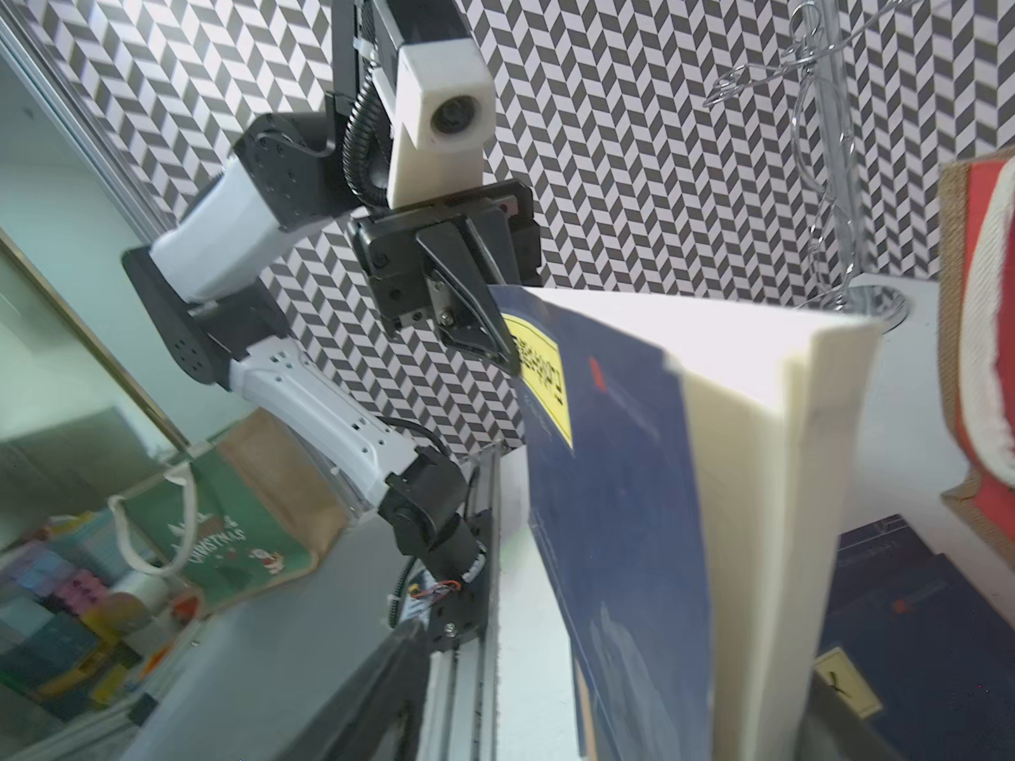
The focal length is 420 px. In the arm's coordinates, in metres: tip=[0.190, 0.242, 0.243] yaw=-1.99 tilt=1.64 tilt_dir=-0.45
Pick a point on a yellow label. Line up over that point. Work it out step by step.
Yellow label: at (834, 661)
Where the gripper would land: below the picture
Gap right in the picture: about 0.104 m
Gap up in the picture: about 0.100 m
Picture right, in the arm's axes = (cos(yaw), sin(yaw)) = (cos(-1.99), sin(-1.99)) = (-0.407, -0.913)
Picture up, in the arm's axes = (-sin(yaw), cos(yaw)) = (0.913, -0.407)
Move = gap right * picture right + gap up * picture up = 0.104 * (-0.407, -0.913) + 0.100 * (0.913, -0.407) = (0.049, -0.136) m
Target = tip + move = (0.190, 0.242) + (0.049, -0.136) = (0.239, 0.106) m
Distance to move = sqrt(0.049^2 + (-0.136)^2) = 0.145 m
Lined up to begin with (within 0.02 m)? 0.145 >= 0.02, so no
